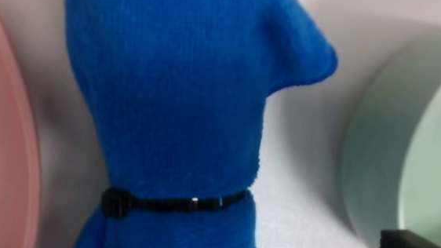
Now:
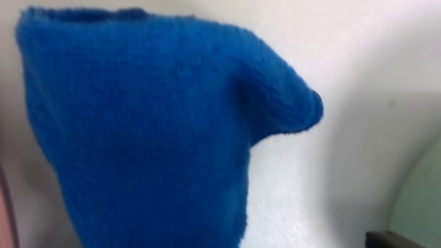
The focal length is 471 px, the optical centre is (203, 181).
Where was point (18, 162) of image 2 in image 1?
[36, 95]
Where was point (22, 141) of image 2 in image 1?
[41, 74]
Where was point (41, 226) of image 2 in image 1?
[57, 164]
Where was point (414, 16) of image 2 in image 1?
out of view
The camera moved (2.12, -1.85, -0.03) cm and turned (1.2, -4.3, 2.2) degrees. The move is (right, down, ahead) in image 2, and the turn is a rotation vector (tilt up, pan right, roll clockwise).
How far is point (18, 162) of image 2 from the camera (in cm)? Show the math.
In image 1: (36, 95)
Lens distortion: small
Corrected for the turn = (36, 95) rotated by (-1.2, 4.3, -2.2) degrees = (72, 113)
Shift in x = 72 - 18 = 54 px
Pixels from centre = 72 - 203 = -131 px
Depth = (focal length * move right - pixels from centre * move ahead) / shift = (471 * 2.12 - (-131) * (-0.03)) / 54 = (998.52 - 3.93) / 54 = 994.59 / 54 = 18.4 cm
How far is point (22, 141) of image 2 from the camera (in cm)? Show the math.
In image 1: (41, 74)
Lens distortion: small
Corrected for the turn = (41, 74) rotated by (-1.2, 4.3, -2.2) degrees = (77, 92)
Shift in x = 77 - 22 = 55 px
Pixels from centre = 77 - 203 = -126 px
Depth = (focal length * move right - pixels from centre * move ahead) / shift = (471 * 2.12 - (-126) * (-0.03)) / 55 = (998.52 - 3.78) / 55 = 994.74 / 55 = 18.1 cm
